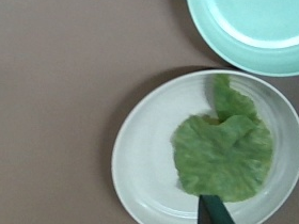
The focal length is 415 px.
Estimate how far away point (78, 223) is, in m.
0.458
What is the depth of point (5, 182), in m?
0.439
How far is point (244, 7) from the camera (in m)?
0.397
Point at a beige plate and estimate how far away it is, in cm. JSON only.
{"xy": [147, 165], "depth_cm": 44.0}
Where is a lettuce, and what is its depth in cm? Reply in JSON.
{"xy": [224, 153], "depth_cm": 43.0}
